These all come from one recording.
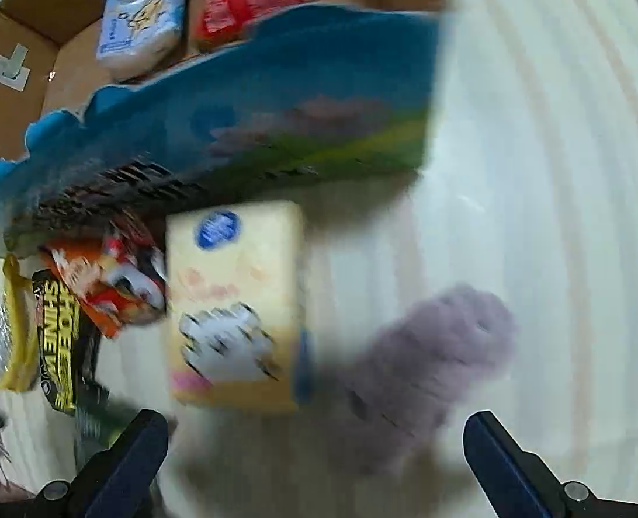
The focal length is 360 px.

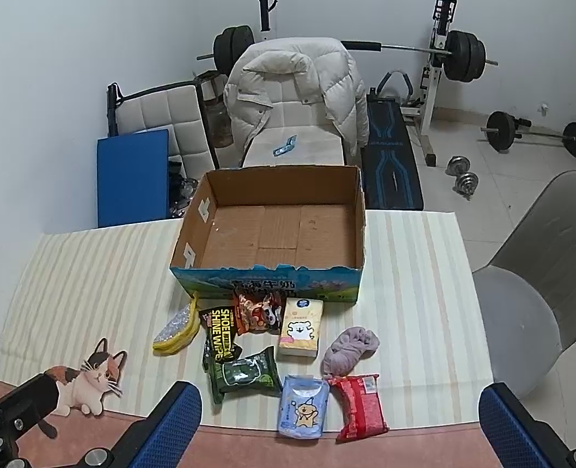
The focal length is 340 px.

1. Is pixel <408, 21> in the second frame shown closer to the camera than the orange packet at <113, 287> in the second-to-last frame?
Nope.
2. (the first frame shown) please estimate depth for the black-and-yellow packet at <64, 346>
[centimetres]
18.4
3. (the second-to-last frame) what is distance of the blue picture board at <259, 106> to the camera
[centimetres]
10.0
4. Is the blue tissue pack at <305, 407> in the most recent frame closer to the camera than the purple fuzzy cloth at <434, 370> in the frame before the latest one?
Nope.
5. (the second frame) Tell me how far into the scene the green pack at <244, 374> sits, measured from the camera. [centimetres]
47.0
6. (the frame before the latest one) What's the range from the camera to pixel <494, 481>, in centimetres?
7.7
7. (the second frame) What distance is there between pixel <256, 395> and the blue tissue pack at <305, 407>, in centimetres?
8.6
